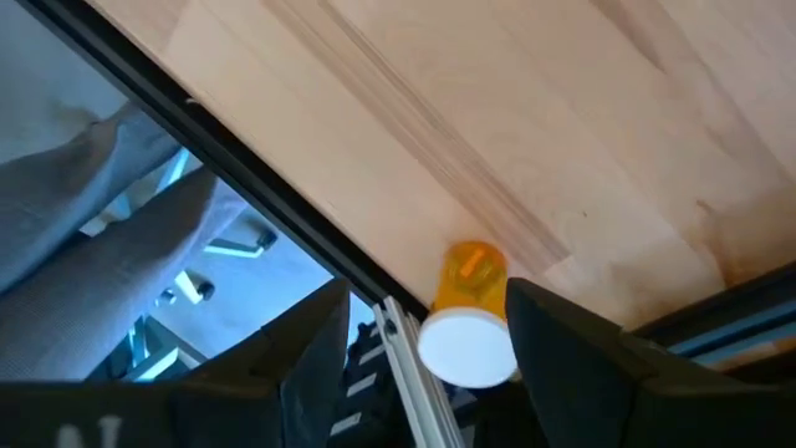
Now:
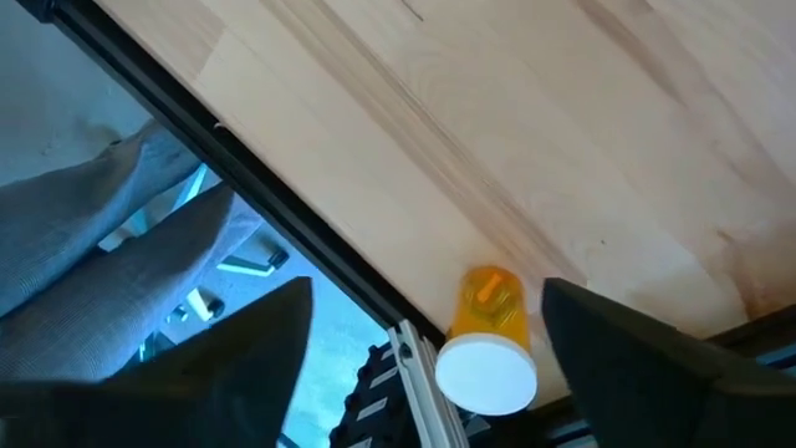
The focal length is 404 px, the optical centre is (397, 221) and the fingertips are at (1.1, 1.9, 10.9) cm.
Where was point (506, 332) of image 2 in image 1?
[488, 306]
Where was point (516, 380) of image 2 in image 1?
[497, 353]
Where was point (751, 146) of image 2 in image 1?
[735, 118]
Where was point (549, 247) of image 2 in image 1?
[532, 221]
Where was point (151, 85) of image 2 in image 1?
[124, 65]
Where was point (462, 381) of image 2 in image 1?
[444, 355]
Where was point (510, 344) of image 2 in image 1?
[491, 317]
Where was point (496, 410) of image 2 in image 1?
[479, 382]
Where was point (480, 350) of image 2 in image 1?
[462, 324]
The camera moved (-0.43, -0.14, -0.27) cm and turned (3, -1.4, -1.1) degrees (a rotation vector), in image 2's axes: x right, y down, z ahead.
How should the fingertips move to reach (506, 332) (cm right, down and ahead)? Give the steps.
Match in image 1: (488, 306)
Lens distortion: small
Without the rotation = (488, 306) rotated by (-3, 1.4, 1.1) degrees = (498, 331)
Parallax in x = 498 - 506 = -8 px, too small to triangulate
Depth ≈ 18.6 cm
Right of the camera = (x - centre x) × depth / focal length = (506 - 397) × 18.6 / 404 = 5.0 cm
Down from the camera = (y - centre y) × depth / focal length = (332 - 221) × 18.6 / 404 = 5.1 cm
Offset = (right, down, depth) - fingertips = (5.0, 5.1, 18.6) - (1.1, 1.9, 10.9) = (3.9, 3.2, 7.7) cm
If I closed now, would that point be between the fingertips? no
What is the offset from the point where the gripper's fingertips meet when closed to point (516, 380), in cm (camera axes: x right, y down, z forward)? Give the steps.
Match in image 1: (497, 353)
Lens distortion: small
Without the rotation = (497, 353) rotated by (-3, 1.4, 1.1) degrees = (507, 380)
Parallax in x = 507 - 516 = -9 px, too small to triangulate
Depth ≈ 17.4 cm
Right of the camera = (x - centre x) × depth / focal length = (516 - 397) × 17.4 / 404 = 5.1 cm
Down from the camera = (y - centre y) × depth / focal length = (380 - 221) × 17.4 / 404 = 6.8 cm
Offset = (right, down, depth) - fingertips = (5.1, 6.8, 17.4) - (1.1, 1.9, 10.9) = (4.0, 4.9, 6.5) cm
If I closed now, would that point be between the fingertips? no
